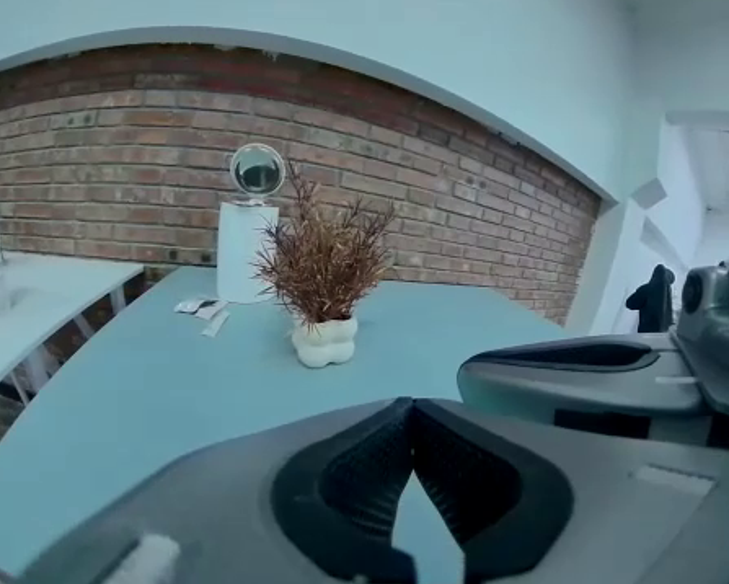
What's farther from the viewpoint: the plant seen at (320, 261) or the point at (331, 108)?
The point at (331, 108) is deeper.
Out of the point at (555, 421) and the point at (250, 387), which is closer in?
The point at (555, 421) is closer.
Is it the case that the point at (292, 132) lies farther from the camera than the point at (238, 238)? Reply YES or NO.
YES
